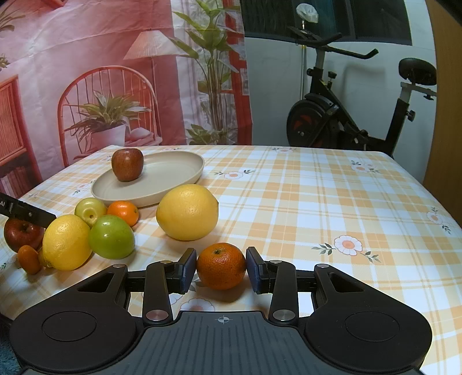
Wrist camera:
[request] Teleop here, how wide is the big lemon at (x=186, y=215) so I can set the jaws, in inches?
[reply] About 2.3 in across.
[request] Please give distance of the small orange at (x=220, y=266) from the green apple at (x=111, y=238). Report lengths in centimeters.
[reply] Looks like 11.3 cm.
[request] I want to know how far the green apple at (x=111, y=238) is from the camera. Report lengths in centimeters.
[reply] That's 18.2 cm.
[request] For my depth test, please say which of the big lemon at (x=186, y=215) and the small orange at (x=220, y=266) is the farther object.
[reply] The big lemon lies farther out.
